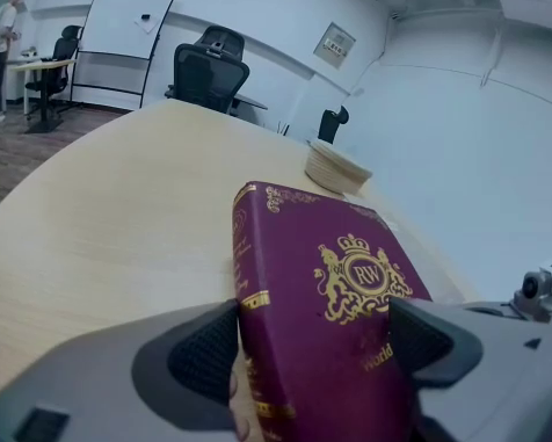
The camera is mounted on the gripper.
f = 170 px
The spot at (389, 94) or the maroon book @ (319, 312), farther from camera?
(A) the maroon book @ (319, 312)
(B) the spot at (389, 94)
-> B
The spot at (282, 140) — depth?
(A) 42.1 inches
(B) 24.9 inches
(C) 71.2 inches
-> B
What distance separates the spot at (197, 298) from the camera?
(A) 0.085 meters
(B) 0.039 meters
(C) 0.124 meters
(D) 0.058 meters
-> C
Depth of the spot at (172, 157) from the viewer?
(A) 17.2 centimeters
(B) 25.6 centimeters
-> B
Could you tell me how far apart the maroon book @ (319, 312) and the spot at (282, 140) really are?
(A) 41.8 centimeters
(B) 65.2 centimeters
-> B
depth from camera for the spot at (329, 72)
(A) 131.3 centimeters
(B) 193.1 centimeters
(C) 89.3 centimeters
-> B
